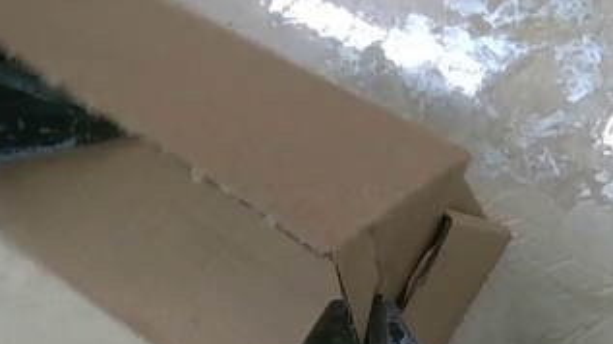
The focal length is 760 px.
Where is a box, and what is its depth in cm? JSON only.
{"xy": [263, 196], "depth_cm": 11.8}
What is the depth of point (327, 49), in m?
0.271
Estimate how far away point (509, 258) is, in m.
0.249
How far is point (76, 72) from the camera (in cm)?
13.4
